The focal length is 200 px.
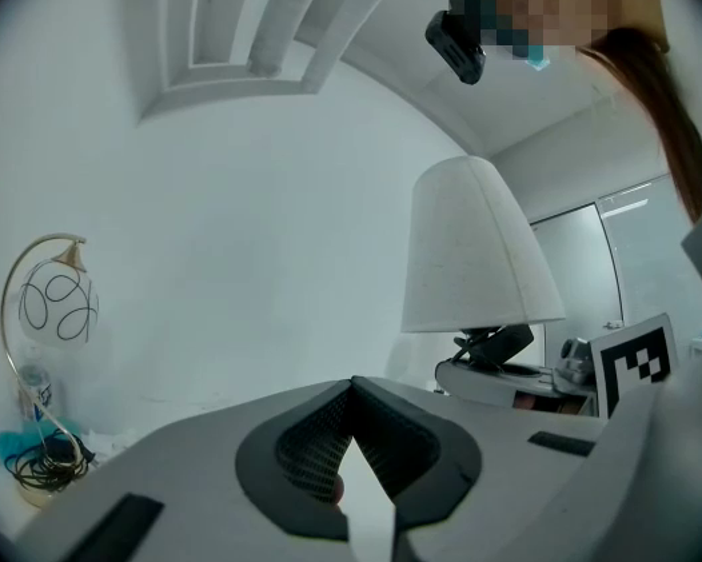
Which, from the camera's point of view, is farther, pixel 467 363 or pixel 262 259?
pixel 262 259

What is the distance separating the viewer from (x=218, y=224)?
45.1 cm

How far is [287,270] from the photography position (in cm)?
52.3

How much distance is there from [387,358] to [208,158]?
0.818 metres

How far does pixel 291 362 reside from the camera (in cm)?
48.3

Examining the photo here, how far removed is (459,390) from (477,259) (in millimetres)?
108

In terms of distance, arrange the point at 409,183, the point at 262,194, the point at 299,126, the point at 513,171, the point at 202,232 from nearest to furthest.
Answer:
the point at 202,232 → the point at 262,194 → the point at 299,126 → the point at 409,183 → the point at 513,171

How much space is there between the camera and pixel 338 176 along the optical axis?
0.664 metres

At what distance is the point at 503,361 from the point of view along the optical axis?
0.150m

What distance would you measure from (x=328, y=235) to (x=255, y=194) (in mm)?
244

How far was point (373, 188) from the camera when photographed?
2.414ft

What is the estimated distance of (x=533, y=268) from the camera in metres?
0.126

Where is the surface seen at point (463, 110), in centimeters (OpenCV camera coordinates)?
(138.3, -212.7, 183.5)

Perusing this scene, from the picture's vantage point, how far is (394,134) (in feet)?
2.972

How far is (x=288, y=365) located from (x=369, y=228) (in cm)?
49.6

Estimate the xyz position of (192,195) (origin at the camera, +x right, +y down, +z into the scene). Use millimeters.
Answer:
(-412, -220, 425)

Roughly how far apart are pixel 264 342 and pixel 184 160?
0.546 metres

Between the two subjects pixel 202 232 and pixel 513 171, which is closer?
pixel 202 232

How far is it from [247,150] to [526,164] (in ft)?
10.770

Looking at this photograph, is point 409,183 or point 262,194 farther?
point 409,183

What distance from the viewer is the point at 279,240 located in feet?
1.719

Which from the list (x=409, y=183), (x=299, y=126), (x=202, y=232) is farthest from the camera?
(x=409, y=183)

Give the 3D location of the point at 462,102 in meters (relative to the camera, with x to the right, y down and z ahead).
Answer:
(1.324, -2.160, 1.740)
